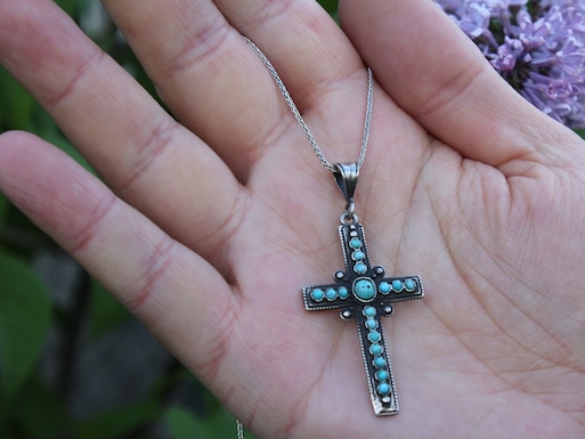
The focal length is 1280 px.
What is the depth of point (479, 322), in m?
0.27
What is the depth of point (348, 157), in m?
0.28
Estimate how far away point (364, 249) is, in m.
0.27
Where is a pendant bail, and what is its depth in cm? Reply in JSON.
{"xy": [347, 184], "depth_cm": 27.5}
